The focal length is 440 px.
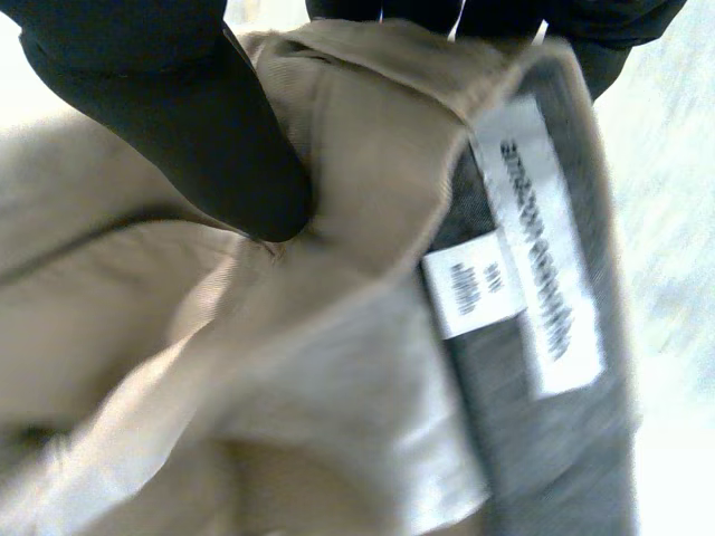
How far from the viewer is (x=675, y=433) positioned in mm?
511

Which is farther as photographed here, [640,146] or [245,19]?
[245,19]

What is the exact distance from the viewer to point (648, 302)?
1.761 feet

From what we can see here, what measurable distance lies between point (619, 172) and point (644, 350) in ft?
0.733

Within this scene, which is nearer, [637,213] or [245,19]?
[637,213]

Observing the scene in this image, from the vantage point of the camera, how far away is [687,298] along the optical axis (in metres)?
0.522

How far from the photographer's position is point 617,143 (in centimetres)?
52.2

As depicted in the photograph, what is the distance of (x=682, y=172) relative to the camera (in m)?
0.505

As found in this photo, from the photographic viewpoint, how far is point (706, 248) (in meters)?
0.508

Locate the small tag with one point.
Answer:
[465,289]

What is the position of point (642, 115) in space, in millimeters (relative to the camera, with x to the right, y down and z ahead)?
(338, -174, 509)

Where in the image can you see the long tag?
[547,268]

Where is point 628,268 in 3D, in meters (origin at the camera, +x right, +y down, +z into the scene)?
(0.338, 0.005, 0.538)

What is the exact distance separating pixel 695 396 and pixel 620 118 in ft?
1.153

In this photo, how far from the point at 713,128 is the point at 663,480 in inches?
15.02

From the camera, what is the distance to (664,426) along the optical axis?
52.6 cm

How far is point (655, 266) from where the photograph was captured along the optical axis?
52.8 centimetres
